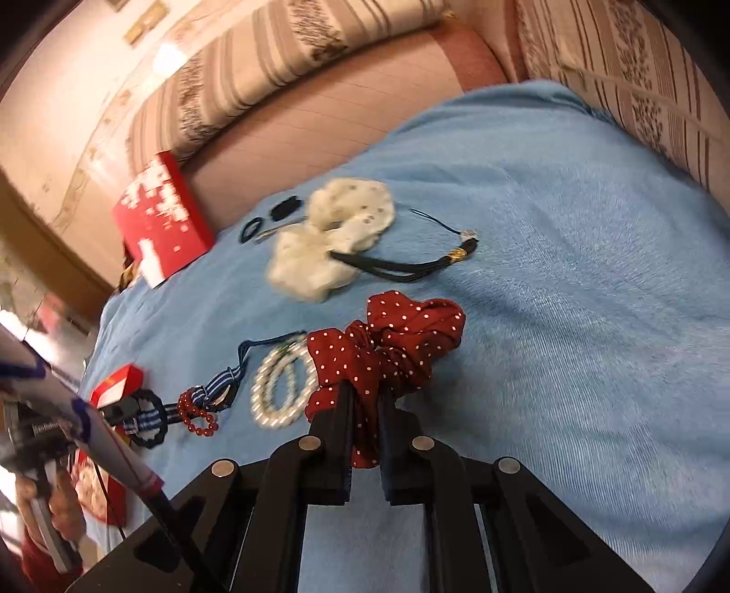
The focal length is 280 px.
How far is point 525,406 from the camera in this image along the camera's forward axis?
4.66 inches

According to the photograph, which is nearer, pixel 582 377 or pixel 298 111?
pixel 582 377

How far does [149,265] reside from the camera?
499 millimetres

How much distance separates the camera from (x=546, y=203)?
0.174 metres

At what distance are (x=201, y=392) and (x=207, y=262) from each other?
0.949ft

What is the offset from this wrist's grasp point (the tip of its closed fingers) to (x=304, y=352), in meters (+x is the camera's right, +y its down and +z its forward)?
(-0.044, -0.008, 0.084)

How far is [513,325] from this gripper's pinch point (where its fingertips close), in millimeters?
93

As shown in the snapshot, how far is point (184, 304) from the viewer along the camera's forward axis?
37.6 cm

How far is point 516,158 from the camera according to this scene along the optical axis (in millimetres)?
214

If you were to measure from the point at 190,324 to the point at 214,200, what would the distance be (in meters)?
0.316

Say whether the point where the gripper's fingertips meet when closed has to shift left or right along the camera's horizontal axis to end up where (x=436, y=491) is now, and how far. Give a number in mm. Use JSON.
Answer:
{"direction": "right", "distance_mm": 17}

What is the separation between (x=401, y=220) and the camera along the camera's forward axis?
0.789ft

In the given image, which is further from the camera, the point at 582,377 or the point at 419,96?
the point at 419,96

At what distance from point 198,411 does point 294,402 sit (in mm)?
98

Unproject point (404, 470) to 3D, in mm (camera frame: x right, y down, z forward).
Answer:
(12, 44, 70)

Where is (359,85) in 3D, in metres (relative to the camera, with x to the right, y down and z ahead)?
(-0.002, -0.379, 0.347)

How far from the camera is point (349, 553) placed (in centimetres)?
11.3

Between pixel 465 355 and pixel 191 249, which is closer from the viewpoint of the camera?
pixel 465 355

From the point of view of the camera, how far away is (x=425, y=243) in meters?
0.210

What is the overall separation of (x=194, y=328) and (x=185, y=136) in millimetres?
369

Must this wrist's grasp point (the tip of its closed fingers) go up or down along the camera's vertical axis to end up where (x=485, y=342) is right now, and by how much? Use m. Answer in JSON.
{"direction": "up", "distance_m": 0.021}

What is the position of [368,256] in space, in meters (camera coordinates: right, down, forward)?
(0.006, -0.049, 0.229)

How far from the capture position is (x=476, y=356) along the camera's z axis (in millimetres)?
148

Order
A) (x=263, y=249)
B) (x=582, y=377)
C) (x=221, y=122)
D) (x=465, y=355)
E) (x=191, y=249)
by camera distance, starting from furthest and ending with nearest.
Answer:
(x=191, y=249) > (x=221, y=122) > (x=263, y=249) > (x=465, y=355) > (x=582, y=377)

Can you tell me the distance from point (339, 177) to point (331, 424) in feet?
1.223

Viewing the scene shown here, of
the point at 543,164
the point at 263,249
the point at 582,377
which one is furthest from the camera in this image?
the point at 263,249

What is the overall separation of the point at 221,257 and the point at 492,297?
39.8 centimetres
